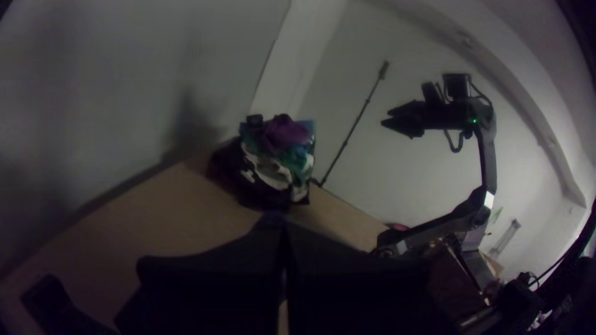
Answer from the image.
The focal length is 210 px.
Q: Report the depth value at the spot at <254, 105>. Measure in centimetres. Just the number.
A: 119.5
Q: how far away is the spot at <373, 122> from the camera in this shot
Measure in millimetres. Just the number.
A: 1810
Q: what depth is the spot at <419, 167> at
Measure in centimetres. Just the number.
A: 172.3
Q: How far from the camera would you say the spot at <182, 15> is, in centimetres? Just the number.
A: 43.9
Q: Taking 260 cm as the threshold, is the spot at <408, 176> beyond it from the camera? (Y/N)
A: N
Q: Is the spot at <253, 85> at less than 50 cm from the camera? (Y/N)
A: N
